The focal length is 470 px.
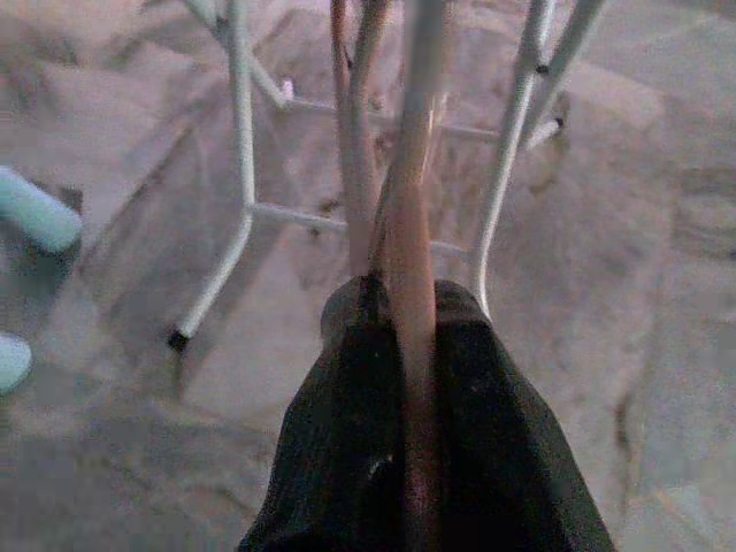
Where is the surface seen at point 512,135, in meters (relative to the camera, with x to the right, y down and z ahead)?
(0.162, -0.153, 0.520)

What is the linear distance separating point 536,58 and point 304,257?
1.563 feet

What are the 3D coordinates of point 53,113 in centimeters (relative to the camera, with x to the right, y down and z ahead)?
(-66.8, -33.6, 98.3)

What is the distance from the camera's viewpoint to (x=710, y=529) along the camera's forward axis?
23.74 inches

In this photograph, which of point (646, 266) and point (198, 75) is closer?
point (646, 266)

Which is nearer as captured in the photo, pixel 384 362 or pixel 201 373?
pixel 384 362

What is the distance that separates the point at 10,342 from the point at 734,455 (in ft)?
3.511

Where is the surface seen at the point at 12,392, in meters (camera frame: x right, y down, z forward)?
(-0.554, 0.189, 0.722)

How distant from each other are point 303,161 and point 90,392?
53.3 centimetres

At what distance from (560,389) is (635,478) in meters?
0.146

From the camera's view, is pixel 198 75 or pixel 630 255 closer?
pixel 630 255

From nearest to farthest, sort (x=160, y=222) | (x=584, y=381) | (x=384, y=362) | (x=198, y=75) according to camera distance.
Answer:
(x=384, y=362), (x=584, y=381), (x=160, y=222), (x=198, y=75)

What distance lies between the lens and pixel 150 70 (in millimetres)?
1036

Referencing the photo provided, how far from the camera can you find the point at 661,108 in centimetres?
93.3

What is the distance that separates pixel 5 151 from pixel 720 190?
1.388m

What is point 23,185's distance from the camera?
753mm

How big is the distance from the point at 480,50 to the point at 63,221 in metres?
0.913

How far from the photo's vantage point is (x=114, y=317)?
30.51 inches

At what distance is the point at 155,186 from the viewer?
2.910 ft

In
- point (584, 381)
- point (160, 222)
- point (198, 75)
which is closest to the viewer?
point (584, 381)

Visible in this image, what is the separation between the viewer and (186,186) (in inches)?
34.79

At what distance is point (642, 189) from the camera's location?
852mm

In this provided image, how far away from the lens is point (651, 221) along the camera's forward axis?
82.5 centimetres
